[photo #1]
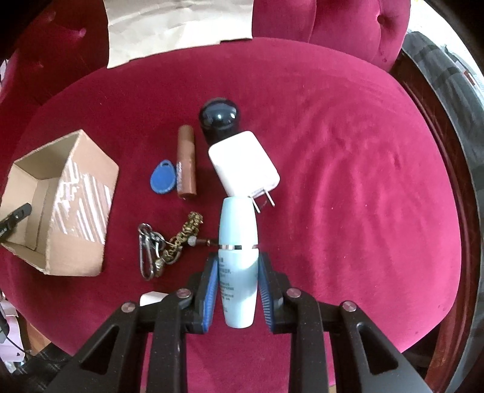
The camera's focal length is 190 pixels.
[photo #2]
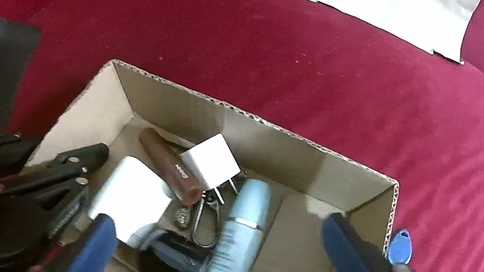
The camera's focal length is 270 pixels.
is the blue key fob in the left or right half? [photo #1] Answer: Left
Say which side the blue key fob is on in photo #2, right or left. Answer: Right
